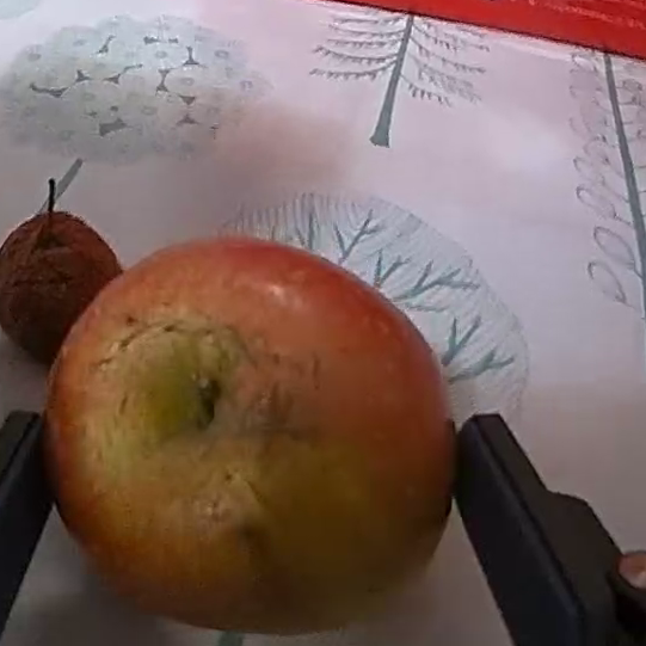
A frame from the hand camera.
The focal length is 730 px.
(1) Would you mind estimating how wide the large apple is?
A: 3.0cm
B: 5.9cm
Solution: B: 5.9cm
